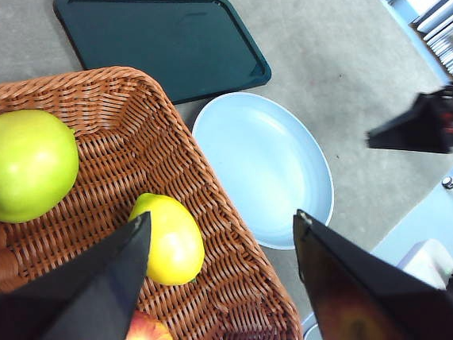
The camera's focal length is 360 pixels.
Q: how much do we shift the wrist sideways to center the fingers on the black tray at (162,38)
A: left by 7.9 centimeters
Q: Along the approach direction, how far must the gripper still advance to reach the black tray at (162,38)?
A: 37.4 centimeters
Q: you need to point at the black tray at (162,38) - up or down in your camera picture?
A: up
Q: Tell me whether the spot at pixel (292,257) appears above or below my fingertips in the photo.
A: below
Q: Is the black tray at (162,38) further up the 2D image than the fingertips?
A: yes
